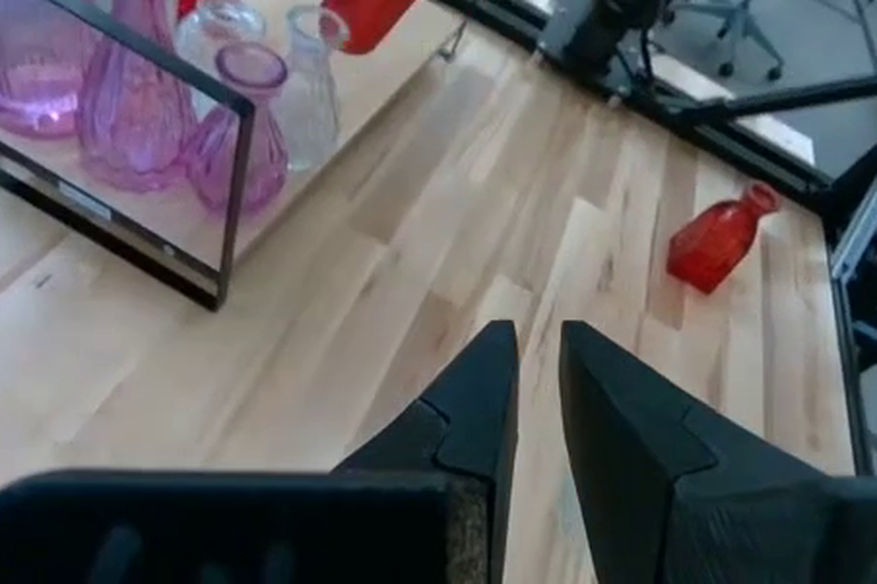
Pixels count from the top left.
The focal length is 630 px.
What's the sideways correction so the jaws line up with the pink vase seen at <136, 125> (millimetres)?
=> Left 214 mm.
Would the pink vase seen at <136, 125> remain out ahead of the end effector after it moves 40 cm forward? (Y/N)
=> N.
